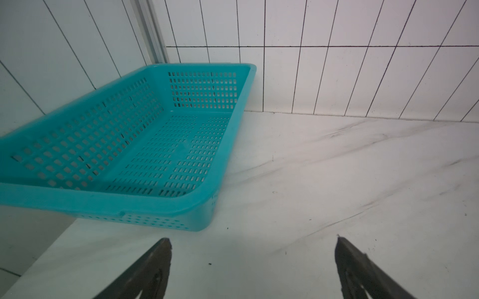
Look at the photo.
What advance is still needed to bring the fingertips level with the teal basket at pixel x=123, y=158?
[A] 41.1 cm
[B] 20.4 cm
-> B
Left/right offset of the teal basket with respect to the end effector?
[A] right 22.2 cm
[B] left 22.2 cm
-> B
